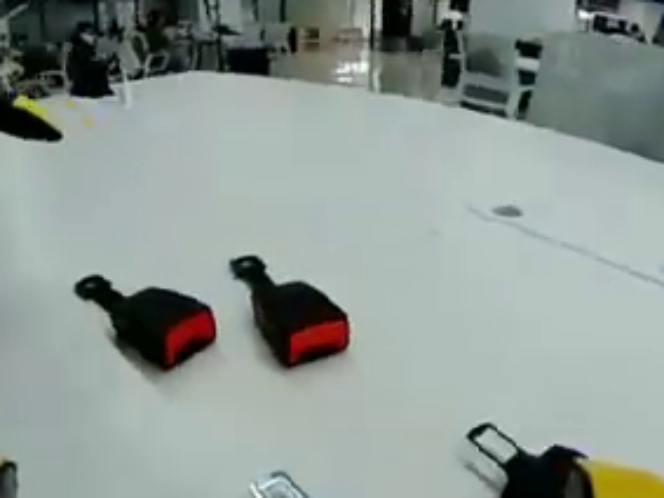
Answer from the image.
Input: So how far is the surface at <5, 456> from the surface at <341, 294>? Use a full sentence.
Output: distance from the surface at <5, 456> to the surface at <341, 294> is roughly 11.3 inches
Input: So how far is the surface at <130, 247> from the surface at <238, 149>? Use a full sentence.
Output: distance from the surface at <130, 247> to the surface at <238, 149> is roughly 17.1 inches
Input: So how far is the surface at <404, 135> from the surface at <153, 367>? Use a full sentence.
Output: distance from the surface at <404, 135> to the surface at <153, 367> is roughly 31.0 inches
Input: How far is the surface at <341, 294> from me, looking through this camera? Use a full sentence.
Output: The surface at <341, 294> sits 16.4 inches from the camera.
Input: Is the surface at <313, 325> less than 30 inches from the camera?
Output: Yes
